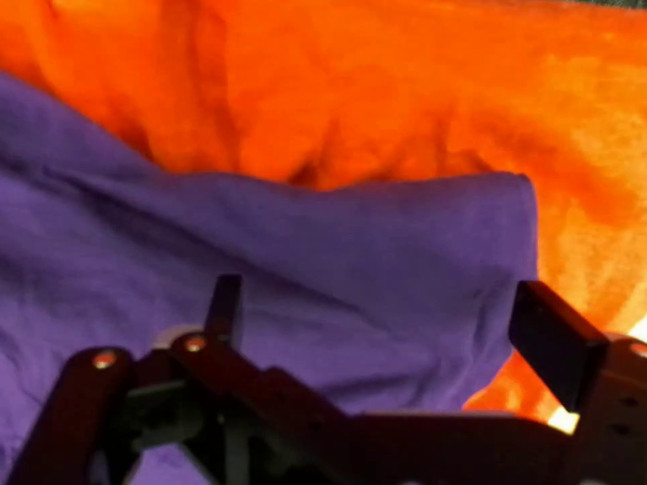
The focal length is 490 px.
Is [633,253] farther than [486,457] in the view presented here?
Yes

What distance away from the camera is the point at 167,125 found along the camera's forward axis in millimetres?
168

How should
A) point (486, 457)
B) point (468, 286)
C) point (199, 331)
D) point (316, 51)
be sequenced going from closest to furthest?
point (486, 457), point (199, 331), point (316, 51), point (468, 286)

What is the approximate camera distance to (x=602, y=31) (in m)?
0.16

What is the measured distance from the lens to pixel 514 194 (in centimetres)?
17.5

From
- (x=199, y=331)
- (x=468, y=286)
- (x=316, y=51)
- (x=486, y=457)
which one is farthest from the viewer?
(x=468, y=286)

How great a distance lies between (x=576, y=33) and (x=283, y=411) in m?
0.15

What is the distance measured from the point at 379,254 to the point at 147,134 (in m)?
0.09

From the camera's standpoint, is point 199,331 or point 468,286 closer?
point 199,331

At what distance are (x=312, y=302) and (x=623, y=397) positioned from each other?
110 mm

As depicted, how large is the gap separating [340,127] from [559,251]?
0.326 feet

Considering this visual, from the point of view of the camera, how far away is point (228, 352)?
4.27 inches

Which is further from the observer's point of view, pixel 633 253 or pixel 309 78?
pixel 633 253

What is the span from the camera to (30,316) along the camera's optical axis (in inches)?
7.27

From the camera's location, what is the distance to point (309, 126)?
17.4 cm

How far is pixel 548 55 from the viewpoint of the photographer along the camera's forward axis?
164 mm

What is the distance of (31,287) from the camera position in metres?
0.18

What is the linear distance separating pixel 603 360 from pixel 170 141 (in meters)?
0.14

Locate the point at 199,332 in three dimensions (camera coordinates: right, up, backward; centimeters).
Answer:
(-2.9, -2.1, -11.4)

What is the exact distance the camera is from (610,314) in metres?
0.21

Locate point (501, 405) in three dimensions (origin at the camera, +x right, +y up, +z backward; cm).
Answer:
(7.8, -7.2, -22.3)

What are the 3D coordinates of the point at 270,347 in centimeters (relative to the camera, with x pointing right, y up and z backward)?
(-2.1, -4.1, -19.0)
